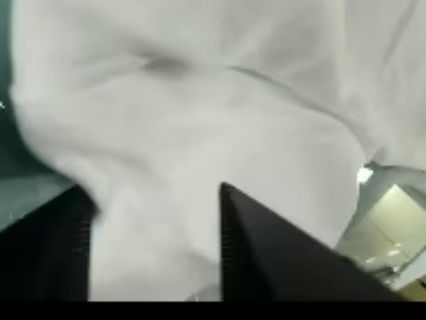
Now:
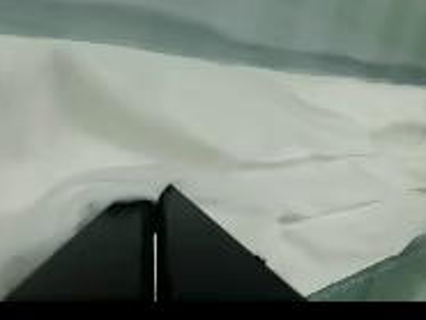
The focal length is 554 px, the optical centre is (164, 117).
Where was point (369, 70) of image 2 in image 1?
out of view
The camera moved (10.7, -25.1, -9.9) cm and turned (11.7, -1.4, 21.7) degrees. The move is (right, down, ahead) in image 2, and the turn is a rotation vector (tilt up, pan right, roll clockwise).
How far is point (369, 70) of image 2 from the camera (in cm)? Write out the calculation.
Same point in image 1: out of view, so can't triangulate
Depth: about 39.4 cm
